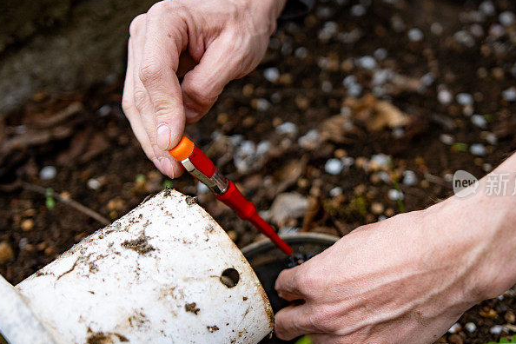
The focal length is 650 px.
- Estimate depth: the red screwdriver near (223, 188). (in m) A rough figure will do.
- The camera is 0.39 m from the red screwdriver near (223, 188).
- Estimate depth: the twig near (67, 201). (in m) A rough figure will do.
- The camera is 0.53 m from the twig near (67, 201).
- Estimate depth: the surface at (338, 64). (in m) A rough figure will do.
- The camera is 0.66 m from the surface at (338, 64).
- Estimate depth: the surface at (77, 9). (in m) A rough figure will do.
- The camera is 0.56 m from the surface at (77, 9).
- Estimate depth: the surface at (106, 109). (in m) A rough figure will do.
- The camera is 0.60 m from the surface at (106, 109).
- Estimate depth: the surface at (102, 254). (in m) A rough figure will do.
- The camera is 0.34 m from the surface at (102, 254).
